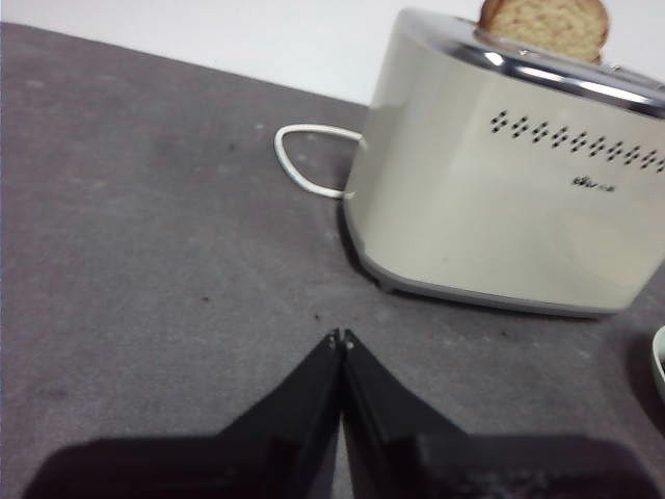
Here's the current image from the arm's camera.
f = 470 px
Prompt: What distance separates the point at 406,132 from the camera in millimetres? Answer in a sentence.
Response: The distance between the camera and the point at 406,132 comes out to 303 mm.

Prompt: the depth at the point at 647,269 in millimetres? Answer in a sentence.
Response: Looking through the camera, the point at 647,269 is about 367 mm away.

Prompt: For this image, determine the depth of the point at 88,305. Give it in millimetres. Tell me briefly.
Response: The point at 88,305 is at a depth of 275 mm.

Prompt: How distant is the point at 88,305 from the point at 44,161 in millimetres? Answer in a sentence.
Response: distance from the point at 44,161 to the point at 88,305 is roughly 177 mm

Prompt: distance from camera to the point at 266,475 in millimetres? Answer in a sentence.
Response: The camera is separated from the point at 266,475 by 54 mm.

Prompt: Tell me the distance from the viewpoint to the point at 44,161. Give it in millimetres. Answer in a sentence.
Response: The estimated depth of the point at 44,161 from the camera is 383 mm.

